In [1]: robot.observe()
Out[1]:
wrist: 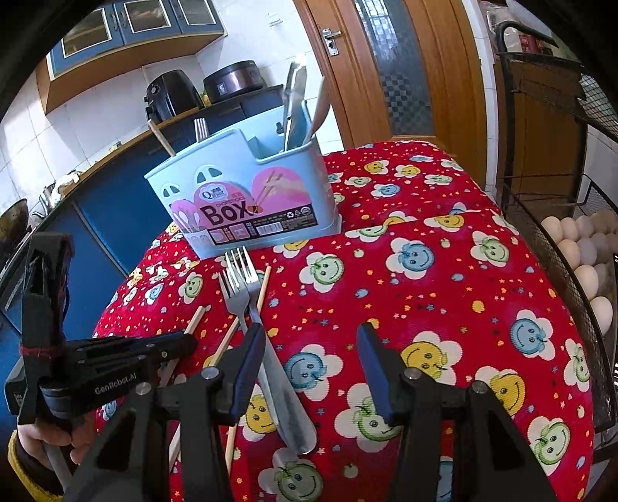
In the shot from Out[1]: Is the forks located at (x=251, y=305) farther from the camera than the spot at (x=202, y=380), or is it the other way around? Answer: It would be the forks located at (x=251, y=305).
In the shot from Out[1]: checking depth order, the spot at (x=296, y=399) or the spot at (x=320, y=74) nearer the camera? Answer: The spot at (x=296, y=399), by the look of it.
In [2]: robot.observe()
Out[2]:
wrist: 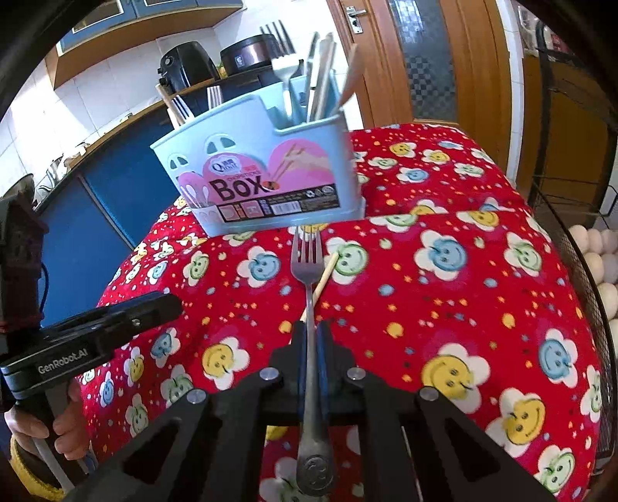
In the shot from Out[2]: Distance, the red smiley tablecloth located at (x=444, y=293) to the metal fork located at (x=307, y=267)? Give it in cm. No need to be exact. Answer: I'd say 10 cm.
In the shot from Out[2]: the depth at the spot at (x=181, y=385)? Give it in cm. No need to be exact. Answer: I'd estimate 14 cm.
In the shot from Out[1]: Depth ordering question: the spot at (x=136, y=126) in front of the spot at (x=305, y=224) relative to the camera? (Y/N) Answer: N
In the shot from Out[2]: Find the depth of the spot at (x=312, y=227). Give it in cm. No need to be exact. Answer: It's 20 cm away.
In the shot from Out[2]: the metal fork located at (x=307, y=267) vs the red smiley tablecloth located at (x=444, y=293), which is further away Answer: The metal fork is the more distant one.
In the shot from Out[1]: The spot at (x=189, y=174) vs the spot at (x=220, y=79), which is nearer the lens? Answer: The spot at (x=189, y=174), I think.
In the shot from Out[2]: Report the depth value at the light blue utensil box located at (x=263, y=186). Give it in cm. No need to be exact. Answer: 19 cm from the camera.
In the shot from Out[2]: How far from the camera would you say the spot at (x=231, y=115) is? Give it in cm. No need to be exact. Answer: It's roughly 14 cm from the lens.
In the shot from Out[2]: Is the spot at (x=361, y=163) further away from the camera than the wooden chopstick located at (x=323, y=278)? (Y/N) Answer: Y
